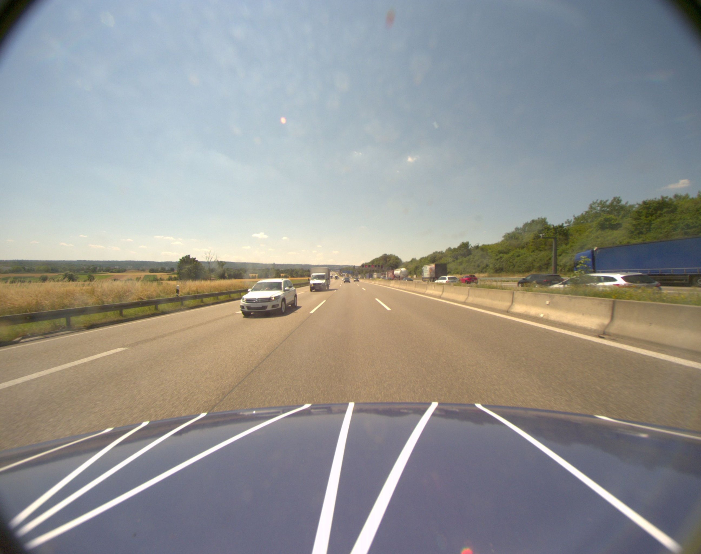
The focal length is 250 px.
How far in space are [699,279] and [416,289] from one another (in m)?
20.8

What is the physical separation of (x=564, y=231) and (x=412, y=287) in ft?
145

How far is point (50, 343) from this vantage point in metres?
7.58

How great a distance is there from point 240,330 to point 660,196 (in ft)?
180

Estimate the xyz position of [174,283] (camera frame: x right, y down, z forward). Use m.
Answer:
(-14.20, 0.30, 19.69)

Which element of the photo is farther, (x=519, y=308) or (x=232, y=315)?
(x=232, y=315)

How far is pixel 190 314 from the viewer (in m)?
13.4

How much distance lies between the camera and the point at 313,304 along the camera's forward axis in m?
15.9

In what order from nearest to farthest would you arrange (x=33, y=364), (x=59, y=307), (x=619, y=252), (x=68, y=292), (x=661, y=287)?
(x=33, y=364) → (x=661, y=287) → (x=59, y=307) → (x=68, y=292) → (x=619, y=252)

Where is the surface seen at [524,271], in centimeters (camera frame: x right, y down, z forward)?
(3611, -165, 5154)

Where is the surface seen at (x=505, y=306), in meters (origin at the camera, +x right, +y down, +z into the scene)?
(5.95, 1.01, 9.51)

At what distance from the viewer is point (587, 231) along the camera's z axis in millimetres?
48037

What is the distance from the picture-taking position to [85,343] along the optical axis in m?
7.37

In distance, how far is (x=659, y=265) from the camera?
68.8 feet

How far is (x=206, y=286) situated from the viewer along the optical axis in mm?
25169

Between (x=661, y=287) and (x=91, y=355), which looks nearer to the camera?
(x=91, y=355)

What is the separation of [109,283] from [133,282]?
1642 millimetres

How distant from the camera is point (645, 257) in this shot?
21989 millimetres

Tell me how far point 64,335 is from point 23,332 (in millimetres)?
987

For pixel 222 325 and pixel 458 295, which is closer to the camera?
pixel 222 325

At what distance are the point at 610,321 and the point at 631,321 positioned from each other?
40 cm

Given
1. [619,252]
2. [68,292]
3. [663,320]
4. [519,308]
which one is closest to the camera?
[663,320]

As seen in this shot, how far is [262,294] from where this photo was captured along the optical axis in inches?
439
